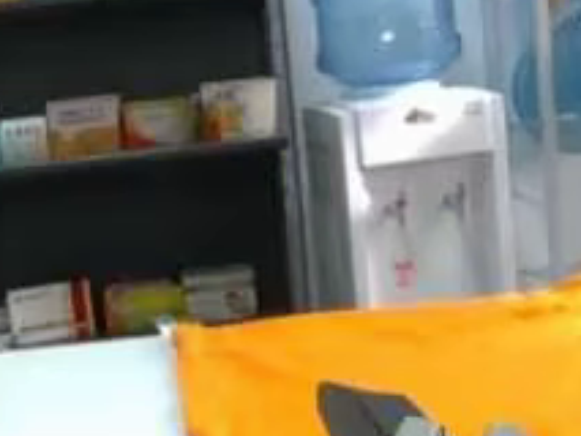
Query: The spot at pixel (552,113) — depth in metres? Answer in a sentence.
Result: The camera is 1.75 m from the spot at pixel (552,113).
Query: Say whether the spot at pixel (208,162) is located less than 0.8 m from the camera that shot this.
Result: nope
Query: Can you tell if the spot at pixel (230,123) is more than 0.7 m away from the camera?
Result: yep
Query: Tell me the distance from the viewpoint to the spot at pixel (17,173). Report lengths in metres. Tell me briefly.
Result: Roughly 1.66 m.
